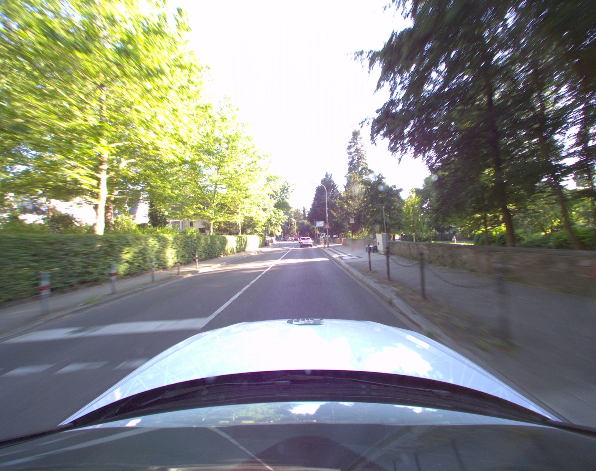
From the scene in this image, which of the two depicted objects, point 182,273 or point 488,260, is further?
point 182,273

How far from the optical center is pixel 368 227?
25540 millimetres

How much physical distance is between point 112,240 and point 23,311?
3.99 metres

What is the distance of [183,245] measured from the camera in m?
13.8

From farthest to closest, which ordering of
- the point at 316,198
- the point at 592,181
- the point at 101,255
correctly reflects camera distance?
1. the point at 316,198
2. the point at 101,255
3. the point at 592,181

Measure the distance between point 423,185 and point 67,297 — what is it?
1611 centimetres

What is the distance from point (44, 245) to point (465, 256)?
12864mm

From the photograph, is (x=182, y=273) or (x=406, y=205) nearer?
(x=182, y=273)

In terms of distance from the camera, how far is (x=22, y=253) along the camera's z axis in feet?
19.5

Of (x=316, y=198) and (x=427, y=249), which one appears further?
(x=316, y=198)

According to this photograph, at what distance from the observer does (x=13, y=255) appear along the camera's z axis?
5762mm

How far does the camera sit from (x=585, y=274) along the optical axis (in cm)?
409

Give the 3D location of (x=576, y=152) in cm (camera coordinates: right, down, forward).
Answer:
(710, -208, 577)

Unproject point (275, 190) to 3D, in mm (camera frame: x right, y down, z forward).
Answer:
(-5323, -8614, 45168)

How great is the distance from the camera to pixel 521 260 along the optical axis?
5332 millimetres

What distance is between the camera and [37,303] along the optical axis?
20.4ft

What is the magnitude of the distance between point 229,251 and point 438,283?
19.5 metres

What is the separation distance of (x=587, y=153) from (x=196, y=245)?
699 inches

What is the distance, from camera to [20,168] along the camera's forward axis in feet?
31.7

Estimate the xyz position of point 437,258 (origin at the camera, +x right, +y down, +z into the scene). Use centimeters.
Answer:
(533, 95, 881)

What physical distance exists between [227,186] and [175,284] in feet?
47.5

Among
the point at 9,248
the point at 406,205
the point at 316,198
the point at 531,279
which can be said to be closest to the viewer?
the point at 531,279

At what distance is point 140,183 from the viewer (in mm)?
16346
